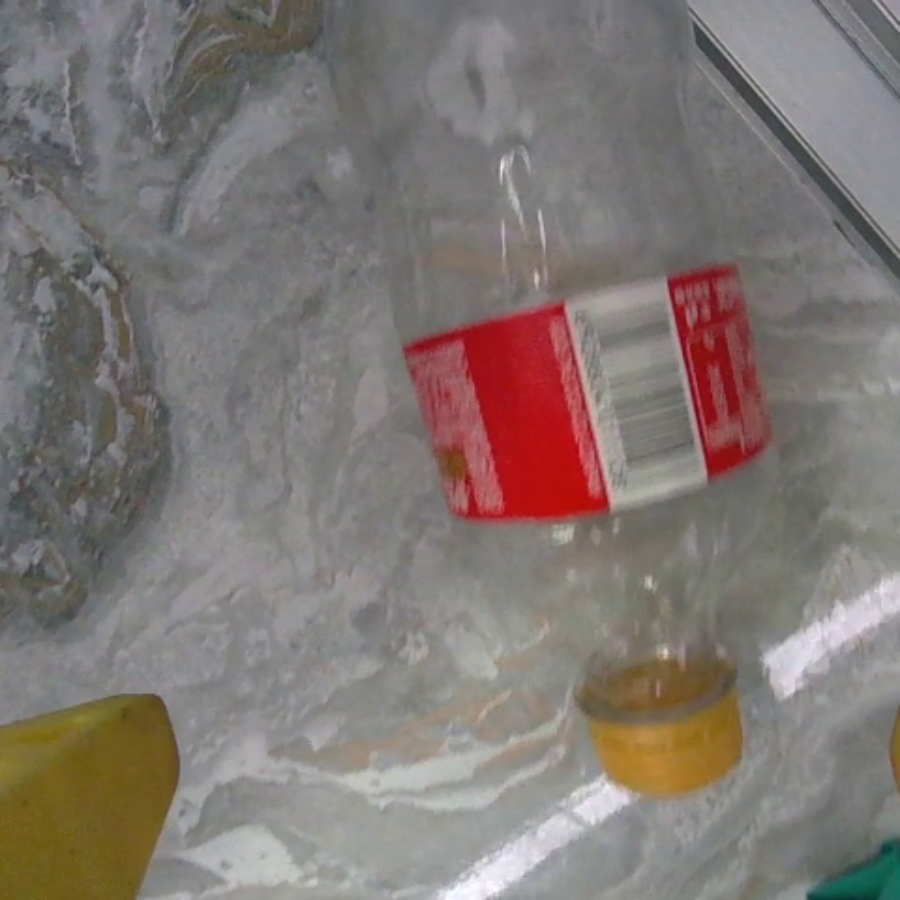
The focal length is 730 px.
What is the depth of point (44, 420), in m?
0.193
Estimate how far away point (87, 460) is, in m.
0.193
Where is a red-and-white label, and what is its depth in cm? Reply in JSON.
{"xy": [602, 402], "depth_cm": 10.4}
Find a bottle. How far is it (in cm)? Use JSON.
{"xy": [572, 327], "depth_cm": 10.3}
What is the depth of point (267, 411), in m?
0.182
